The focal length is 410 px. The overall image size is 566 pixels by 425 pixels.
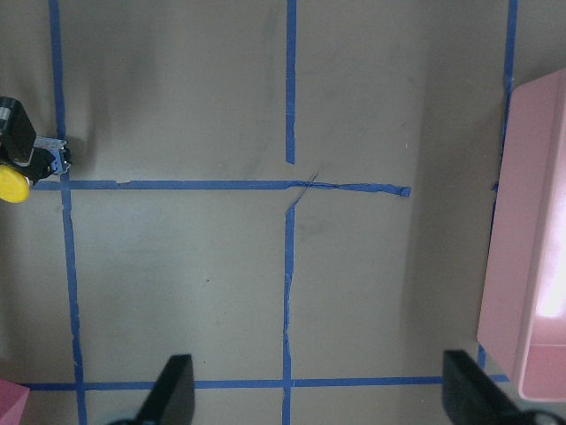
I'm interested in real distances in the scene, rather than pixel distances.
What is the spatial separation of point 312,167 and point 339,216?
0.204 ft

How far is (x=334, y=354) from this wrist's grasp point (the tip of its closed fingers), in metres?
0.35

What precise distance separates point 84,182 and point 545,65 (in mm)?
514

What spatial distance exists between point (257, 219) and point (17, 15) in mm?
319

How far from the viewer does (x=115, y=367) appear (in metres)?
0.47

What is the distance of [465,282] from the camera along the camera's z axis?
1.576ft

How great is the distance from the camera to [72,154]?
434 mm

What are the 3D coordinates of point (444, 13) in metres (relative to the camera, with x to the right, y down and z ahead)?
(0.169, -0.210, 0.430)

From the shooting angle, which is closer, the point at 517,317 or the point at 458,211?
the point at 517,317

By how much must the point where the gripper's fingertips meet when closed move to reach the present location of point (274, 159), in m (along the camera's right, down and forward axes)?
(-0.023, -0.117, 0.285)

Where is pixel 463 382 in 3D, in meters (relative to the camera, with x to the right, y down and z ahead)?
(0.056, 0.052, 0.127)

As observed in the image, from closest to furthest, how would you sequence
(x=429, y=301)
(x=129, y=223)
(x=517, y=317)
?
(x=517, y=317), (x=129, y=223), (x=429, y=301)

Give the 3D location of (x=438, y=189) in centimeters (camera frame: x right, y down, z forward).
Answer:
(17.3, -2.8, 46.0)

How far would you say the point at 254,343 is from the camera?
47.8 cm

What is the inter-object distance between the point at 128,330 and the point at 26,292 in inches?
4.68

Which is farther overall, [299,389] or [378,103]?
[299,389]

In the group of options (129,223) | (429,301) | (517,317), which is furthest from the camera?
(429,301)

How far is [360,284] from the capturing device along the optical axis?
18.64 inches

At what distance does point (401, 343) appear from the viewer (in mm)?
488

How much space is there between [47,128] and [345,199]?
1.068 feet

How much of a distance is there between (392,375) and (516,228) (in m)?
0.22

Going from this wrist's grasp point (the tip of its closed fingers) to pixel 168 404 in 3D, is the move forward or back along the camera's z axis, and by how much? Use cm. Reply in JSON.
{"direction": "back", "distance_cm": 4.5}

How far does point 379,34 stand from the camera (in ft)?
1.41

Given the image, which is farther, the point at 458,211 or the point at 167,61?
the point at 458,211

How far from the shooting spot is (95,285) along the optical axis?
1.502 feet

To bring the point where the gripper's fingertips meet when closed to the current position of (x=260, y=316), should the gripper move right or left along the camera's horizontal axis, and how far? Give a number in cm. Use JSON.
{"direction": "left", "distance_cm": 3.9}

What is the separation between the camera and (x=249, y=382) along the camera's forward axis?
48.6cm
